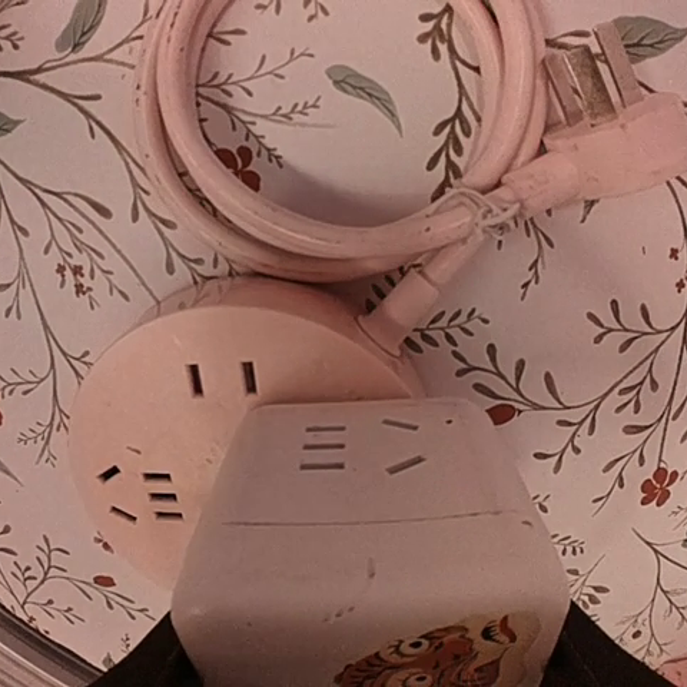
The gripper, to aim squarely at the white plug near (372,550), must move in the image up.
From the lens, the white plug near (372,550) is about 61 mm away.
